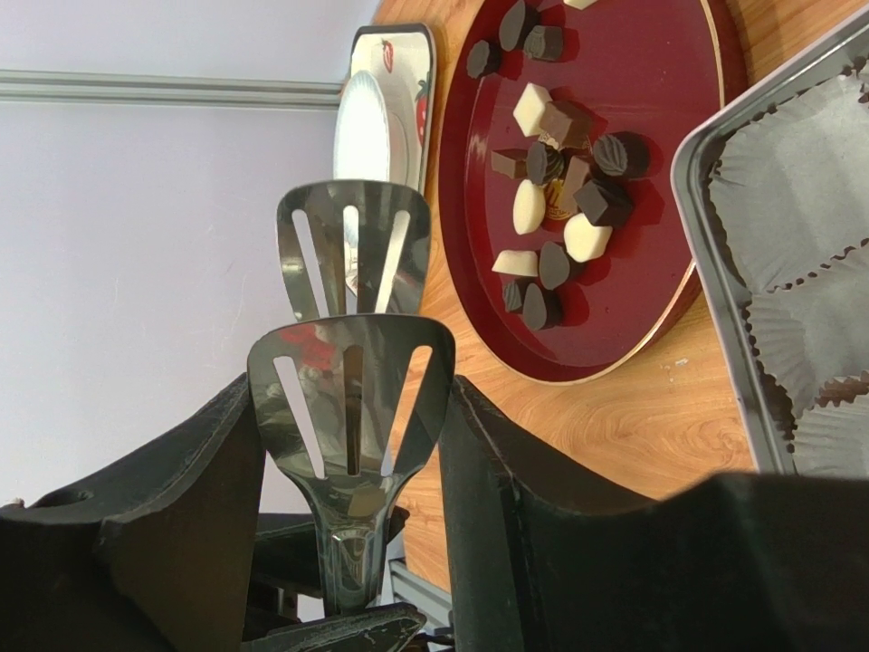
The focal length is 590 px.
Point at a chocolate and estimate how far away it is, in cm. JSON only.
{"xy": [621, 148], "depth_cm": 33.8}
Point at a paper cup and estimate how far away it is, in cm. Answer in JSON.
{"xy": [797, 188], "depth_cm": 23.3}
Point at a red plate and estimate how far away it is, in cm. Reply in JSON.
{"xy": [649, 57], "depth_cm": 33.1}
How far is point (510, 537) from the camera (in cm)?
3.2
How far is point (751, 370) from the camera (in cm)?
23.9
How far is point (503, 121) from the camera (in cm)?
47.8
